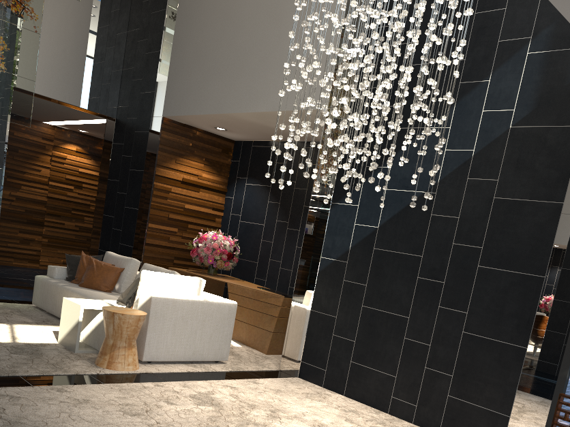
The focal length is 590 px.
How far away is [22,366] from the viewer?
4.67 meters

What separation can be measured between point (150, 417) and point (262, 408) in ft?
3.46

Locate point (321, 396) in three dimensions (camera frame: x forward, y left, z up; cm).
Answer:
(540, -35, -172)

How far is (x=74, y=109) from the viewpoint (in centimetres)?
967

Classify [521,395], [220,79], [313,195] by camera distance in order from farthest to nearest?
[220,79], [313,195], [521,395]

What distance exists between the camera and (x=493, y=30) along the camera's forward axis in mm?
5183

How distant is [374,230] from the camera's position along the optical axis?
18.6 ft

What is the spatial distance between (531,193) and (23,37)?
6376 millimetres

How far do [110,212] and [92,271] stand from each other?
2.57 meters

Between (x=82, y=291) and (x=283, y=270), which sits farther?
(x=283, y=270)

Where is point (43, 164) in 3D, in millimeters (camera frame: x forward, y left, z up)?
(11941, 4666, 899)

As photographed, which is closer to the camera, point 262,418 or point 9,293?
point 262,418

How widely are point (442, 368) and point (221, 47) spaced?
198 inches

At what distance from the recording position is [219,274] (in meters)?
8.91

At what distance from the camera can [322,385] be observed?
579 centimetres

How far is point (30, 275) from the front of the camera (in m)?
10.7

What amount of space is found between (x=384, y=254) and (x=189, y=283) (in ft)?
6.50

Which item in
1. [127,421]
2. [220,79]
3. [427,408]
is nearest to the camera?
[127,421]

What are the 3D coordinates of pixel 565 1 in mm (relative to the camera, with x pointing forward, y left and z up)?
(3229, -1414, 1044)

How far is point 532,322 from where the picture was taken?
14.5 ft

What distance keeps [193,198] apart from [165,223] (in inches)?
24.0

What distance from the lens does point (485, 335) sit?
15.3 feet

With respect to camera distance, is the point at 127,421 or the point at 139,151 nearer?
the point at 127,421
